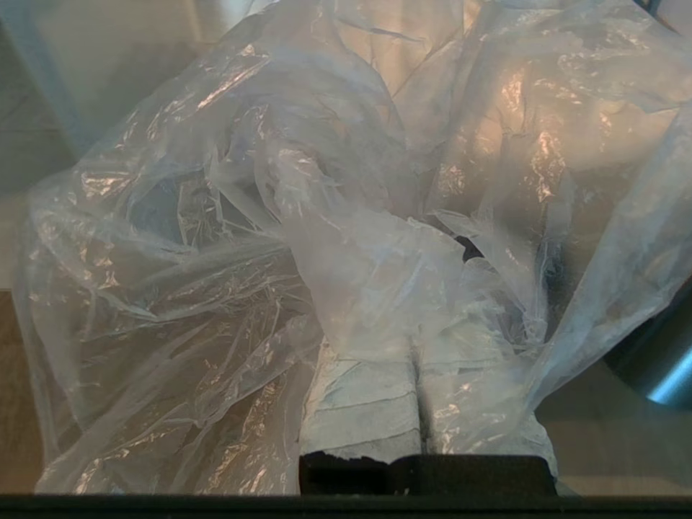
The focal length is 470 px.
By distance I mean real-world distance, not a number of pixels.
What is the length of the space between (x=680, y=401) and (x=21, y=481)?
40.74 inches

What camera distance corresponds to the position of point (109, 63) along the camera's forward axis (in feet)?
2.55

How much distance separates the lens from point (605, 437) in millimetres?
720

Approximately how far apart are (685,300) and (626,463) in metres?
0.27

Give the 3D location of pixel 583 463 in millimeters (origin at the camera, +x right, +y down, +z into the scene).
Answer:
(362, 310, 695)

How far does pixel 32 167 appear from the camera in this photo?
4.136ft

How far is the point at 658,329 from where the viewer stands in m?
0.68

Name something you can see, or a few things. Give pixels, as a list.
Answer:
- trash bag (270, 238)

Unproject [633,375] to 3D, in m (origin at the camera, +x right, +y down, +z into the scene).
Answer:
(0.476, 0.193, 0.754)

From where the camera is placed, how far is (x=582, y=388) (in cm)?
77.5

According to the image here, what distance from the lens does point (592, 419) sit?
73.9 cm

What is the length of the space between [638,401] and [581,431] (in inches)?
4.78

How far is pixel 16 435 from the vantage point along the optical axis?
760mm

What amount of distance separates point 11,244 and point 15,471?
0.55 m

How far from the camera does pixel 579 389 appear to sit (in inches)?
30.44
